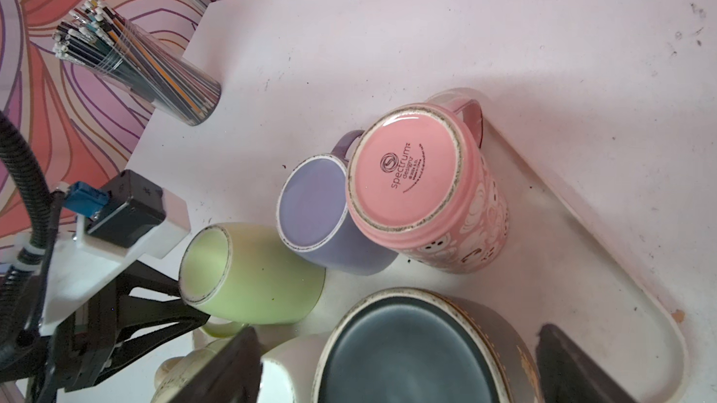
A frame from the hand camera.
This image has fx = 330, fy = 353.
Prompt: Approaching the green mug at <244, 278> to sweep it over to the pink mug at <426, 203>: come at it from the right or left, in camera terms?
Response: left

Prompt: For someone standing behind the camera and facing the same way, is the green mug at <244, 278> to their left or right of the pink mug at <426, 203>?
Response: left

